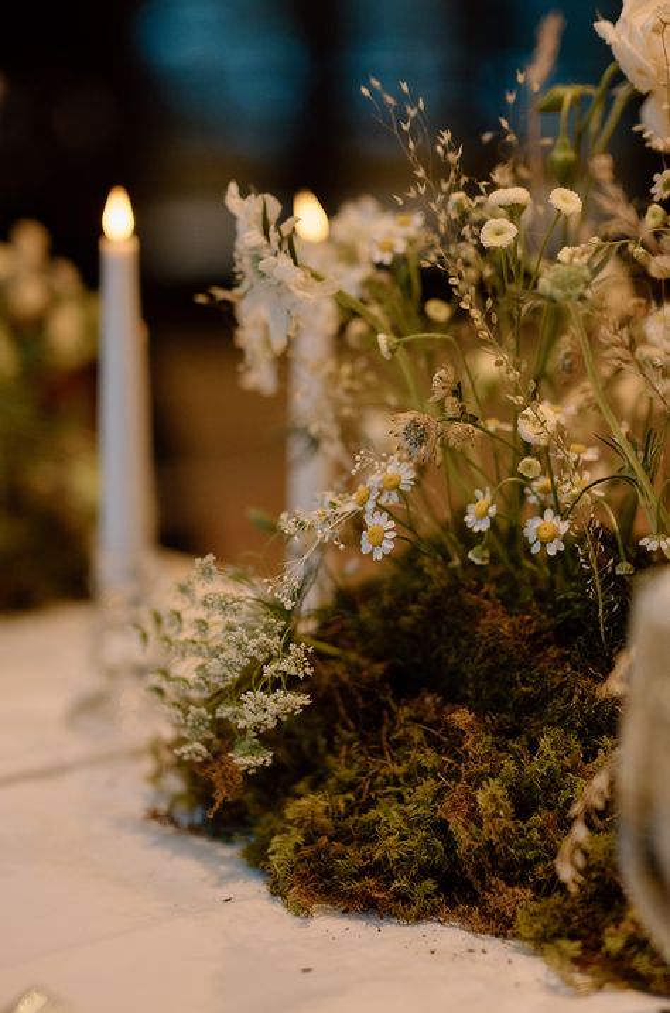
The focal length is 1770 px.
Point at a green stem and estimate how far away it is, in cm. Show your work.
Location: (612, 421)
Opposite edges: (570, 308), (652, 529)
Size in the image = √((652 - 570)² + (529 - 308)²) = 236 px
Actual size ≈ 9.0 cm
Depth = focal length · actual size / size in the image = 1770 · 9.0 / 236 = 67.5 cm
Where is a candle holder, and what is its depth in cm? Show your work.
Location: (120, 656)
Opposite edges: (112, 732), (147, 553)
Size in the image = √((147 - 112)² + (732 - 553)²) = 182 px
Actual size ≈ 9.8 cm
Depth = focal length · actual size / size in the image = 1770 · 9.8 / 182 = 95.3 cm
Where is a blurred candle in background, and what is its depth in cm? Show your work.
Location: (122, 410)
Opposite edges: (119, 187), (130, 599)
Size in the image = √((130 - 119)² + (599 - 187)²) = 412 px
Actual size ≈ 21.5 cm
Depth = focal length · actual size / size in the image = 1770 · 21.5 / 412 = 92.4 cm
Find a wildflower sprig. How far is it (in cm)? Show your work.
Location: (228, 666)
Opposite edges: (211, 558), (239, 767)
Size in the image = √((239 - 211)² + (767 - 558)²) = 211 px
Actual size ≈ 8.7 cm
Depth = focal length · actual size / size in the image = 1770 · 8.7 / 211 = 73.0 cm
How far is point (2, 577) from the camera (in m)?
1.107
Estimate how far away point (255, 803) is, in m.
0.765
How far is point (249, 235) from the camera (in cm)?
71.4
